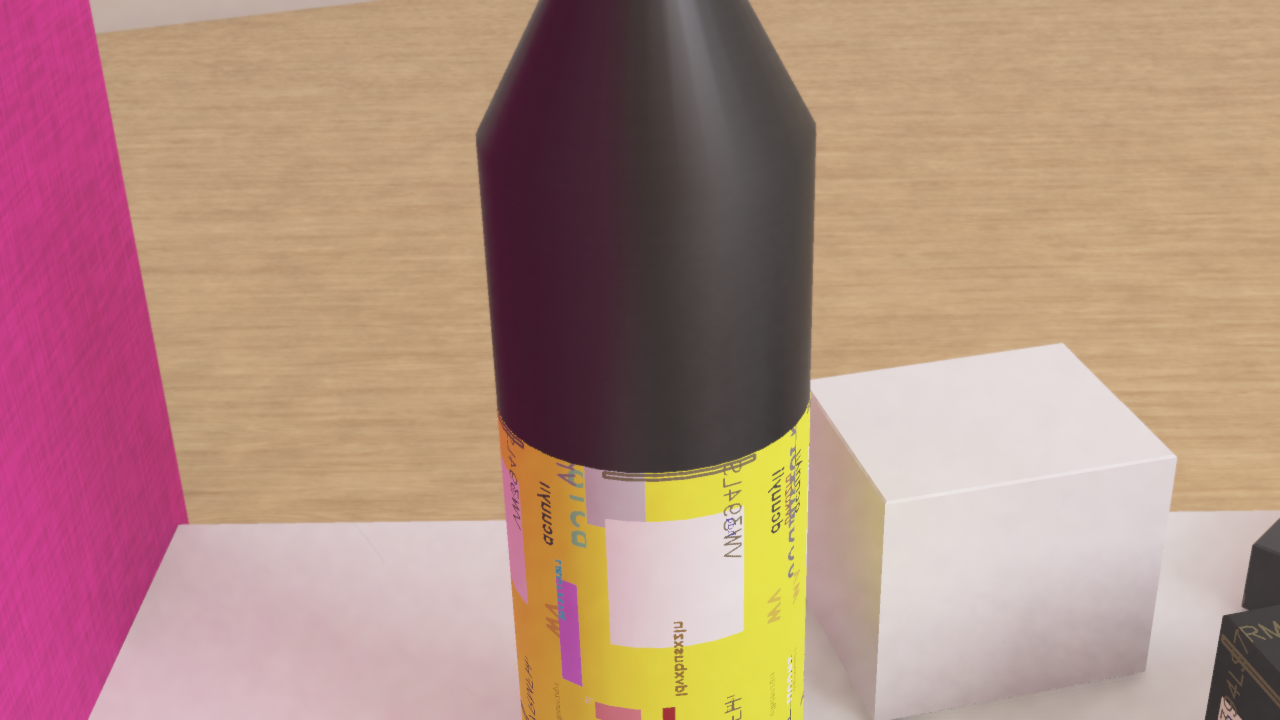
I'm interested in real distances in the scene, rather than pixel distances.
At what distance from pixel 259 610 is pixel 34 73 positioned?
8.59 inches

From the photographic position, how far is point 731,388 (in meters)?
0.421

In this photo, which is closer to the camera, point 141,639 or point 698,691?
point 698,691

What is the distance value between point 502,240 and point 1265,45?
116.63 inches

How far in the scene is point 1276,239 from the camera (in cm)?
232.8

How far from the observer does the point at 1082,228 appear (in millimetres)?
2380

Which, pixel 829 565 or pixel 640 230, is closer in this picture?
pixel 640 230

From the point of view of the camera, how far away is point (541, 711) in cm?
48.8

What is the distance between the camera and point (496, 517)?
1.771 metres

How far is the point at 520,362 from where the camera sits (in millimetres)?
430

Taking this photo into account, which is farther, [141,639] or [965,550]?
[141,639]

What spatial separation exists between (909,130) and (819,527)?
221.7 cm

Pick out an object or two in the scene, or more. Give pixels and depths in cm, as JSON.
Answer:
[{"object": "box", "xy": [982, 529], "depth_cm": 54.1}]

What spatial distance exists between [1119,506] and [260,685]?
1.010ft

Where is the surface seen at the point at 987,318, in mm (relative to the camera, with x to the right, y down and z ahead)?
(449, -54, 2143)

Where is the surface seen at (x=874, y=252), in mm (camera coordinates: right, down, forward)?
(329, -151, 2329)

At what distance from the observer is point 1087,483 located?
543 millimetres

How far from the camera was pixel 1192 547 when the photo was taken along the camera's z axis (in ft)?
2.153
